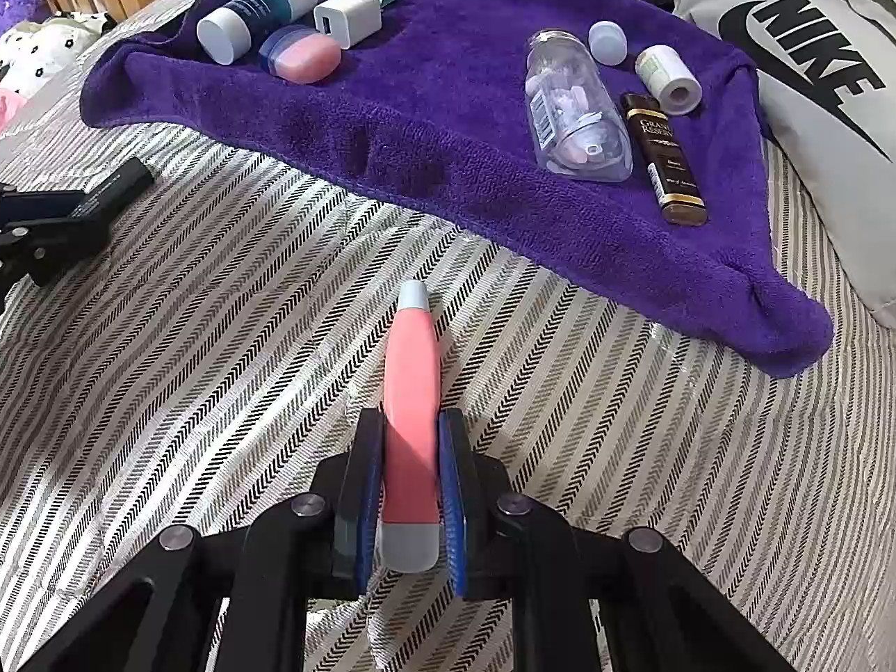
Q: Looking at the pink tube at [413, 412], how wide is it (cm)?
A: 1.4 centimetres
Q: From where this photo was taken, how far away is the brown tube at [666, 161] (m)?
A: 0.154 metres
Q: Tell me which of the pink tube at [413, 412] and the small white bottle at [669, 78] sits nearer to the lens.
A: the pink tube
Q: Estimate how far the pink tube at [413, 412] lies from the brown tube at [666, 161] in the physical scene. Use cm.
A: 14.9 centimetres
